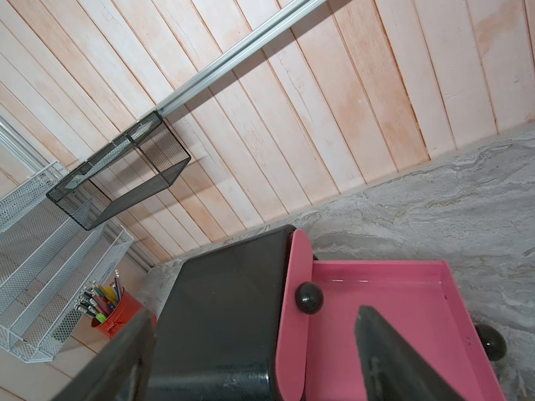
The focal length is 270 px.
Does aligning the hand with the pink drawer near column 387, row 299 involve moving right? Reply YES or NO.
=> YES
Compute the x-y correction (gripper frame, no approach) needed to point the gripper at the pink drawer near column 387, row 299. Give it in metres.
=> Shift 0.173 metres to the right and 0.215 metres down.
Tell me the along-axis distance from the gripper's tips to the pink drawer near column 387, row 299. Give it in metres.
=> 0.187 metres or so.
